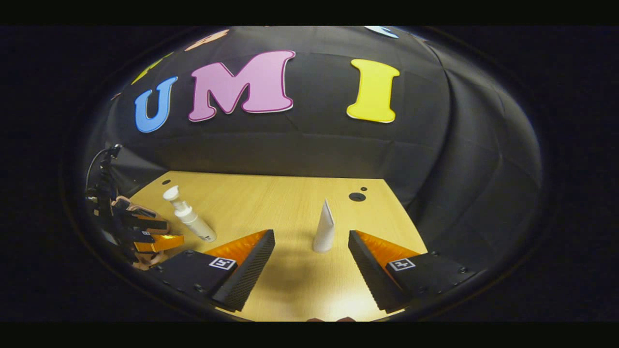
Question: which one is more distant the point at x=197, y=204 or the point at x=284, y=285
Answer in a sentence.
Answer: Between the point at x=284, y=285 and the point at x=197, y=204, the one that lies farther from the camera is the point at x=197, y=204.

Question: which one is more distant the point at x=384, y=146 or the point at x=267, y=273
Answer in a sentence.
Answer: Between the point at x=267, y=273 and the point at x=384, y=146, the one that lies farther from the camera is the point at x=384, y=146.

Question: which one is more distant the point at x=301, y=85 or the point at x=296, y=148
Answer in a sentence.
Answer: Between the point at x=296, y=148 and the point at x=301, y=85, the one that lies farther from the camera is the point at x=296, y=148.

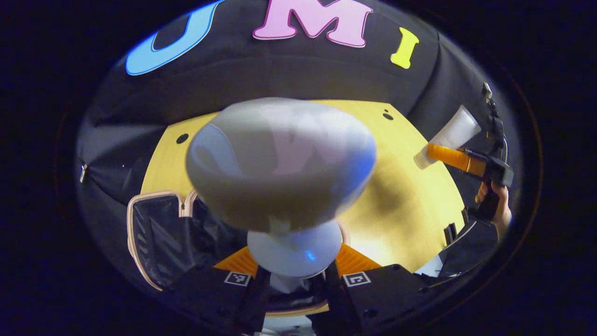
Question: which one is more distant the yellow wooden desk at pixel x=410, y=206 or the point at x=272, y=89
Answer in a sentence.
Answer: Between the point at x=272, y=89 and the yellow wooden desk at pixel x=410, y=206, the one that lies farther from the camera is the point at x=272, y=89.

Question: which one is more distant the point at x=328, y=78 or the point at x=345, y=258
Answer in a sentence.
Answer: Between the point at x=345, y=258 and the point at x=328, y=78, the one that lies farther from the camera is the point at x=328, y=78.

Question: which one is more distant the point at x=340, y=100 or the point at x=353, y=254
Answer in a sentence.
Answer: Between the point at x=353, y=254 and the point at x=340, y=100, the one that lies farther from the camera is the point at x=340, y=100.

